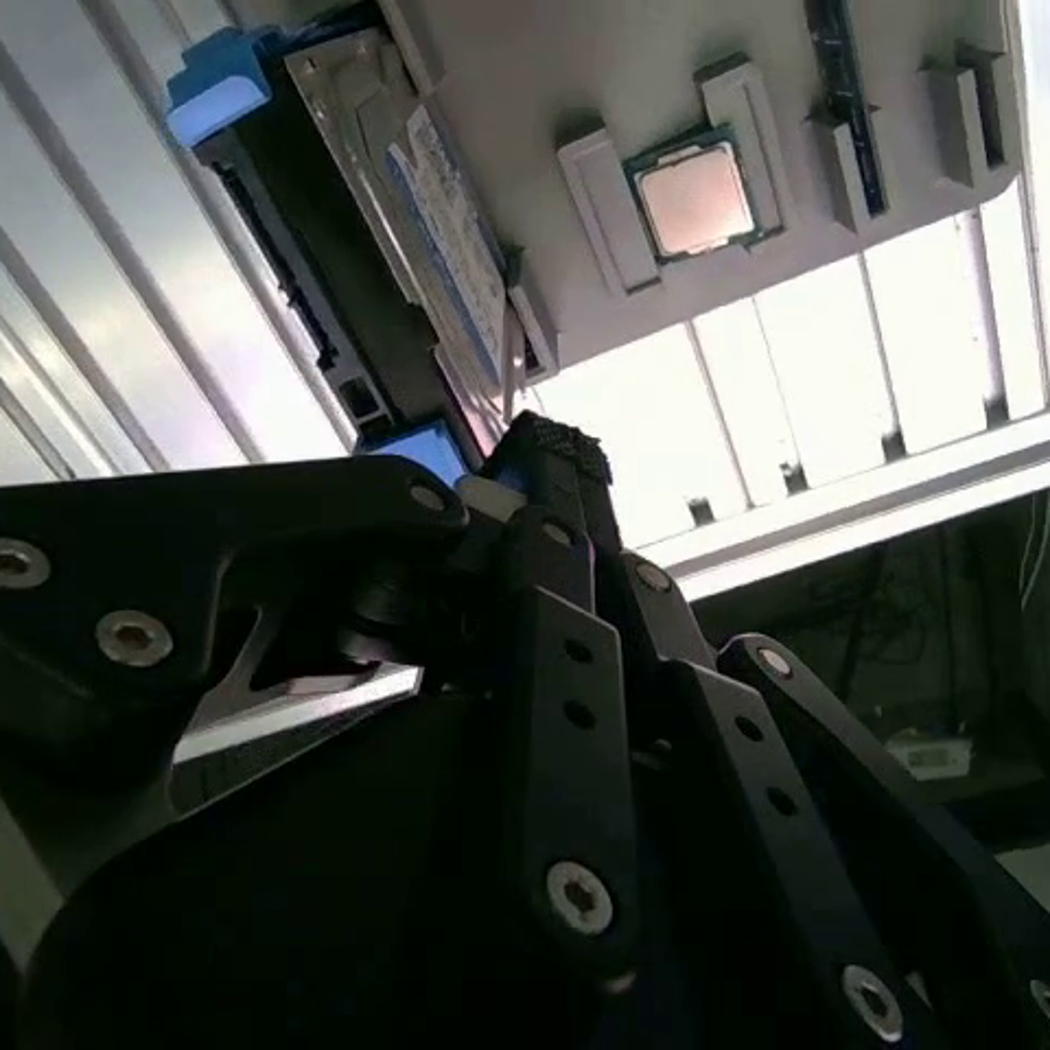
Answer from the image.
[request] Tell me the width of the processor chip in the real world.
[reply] approximately 3 cm
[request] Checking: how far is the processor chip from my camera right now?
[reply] approximately 28 cm
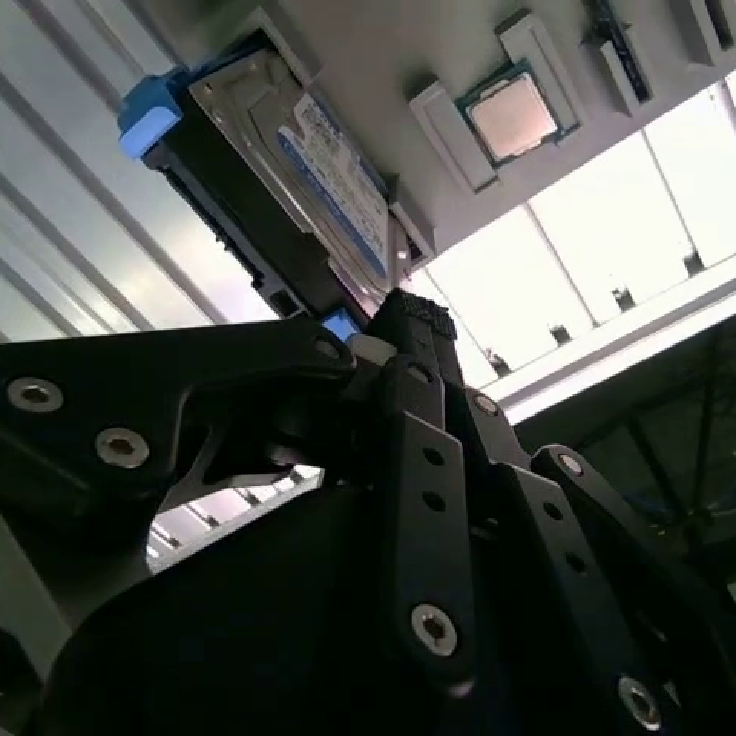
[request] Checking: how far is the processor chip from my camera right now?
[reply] approximately 28 cm
